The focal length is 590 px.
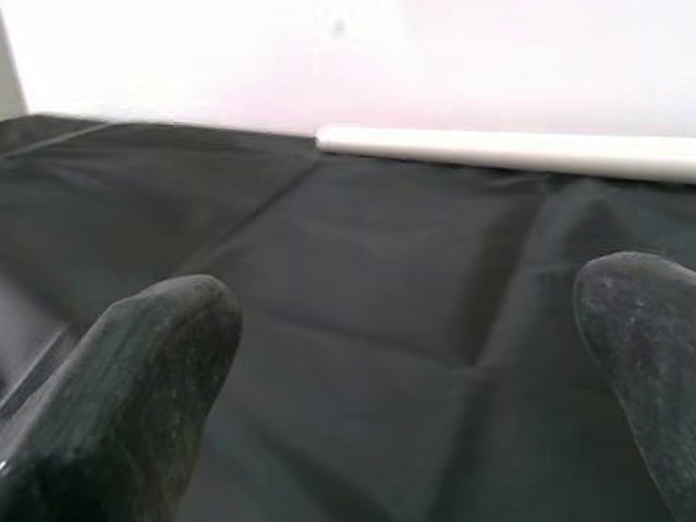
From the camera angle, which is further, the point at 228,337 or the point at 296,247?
the point at 296,247

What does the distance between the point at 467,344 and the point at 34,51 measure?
32.26 inches

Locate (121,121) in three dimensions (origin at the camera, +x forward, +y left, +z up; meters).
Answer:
(0.807, 0.312, 0.193)

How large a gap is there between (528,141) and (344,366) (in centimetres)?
33.7

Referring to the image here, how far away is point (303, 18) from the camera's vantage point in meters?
0.63

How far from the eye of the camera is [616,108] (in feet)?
1.68

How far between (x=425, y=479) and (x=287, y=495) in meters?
0.05

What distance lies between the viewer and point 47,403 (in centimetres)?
6.4

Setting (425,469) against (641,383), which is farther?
(425,469)

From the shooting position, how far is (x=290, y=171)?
564 millimetres

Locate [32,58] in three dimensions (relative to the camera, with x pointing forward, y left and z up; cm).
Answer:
(84.4, 45.6, 29.3)

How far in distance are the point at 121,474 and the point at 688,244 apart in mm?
402

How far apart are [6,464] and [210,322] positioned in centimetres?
3.5

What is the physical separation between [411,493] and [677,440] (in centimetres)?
15.1

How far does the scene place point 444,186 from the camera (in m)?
0.51

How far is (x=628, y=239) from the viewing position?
1.295 feet

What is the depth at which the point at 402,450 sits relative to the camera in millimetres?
231

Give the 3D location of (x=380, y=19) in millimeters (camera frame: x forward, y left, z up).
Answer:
(587, -33, 246)

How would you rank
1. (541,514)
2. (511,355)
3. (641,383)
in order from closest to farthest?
(641,383), (541,514), (511,355)

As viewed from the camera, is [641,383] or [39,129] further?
[39,129]

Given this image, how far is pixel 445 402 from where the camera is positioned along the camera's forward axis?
257mm

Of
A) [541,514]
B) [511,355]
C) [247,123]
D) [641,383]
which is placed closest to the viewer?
[641,383]

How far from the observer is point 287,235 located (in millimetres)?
426
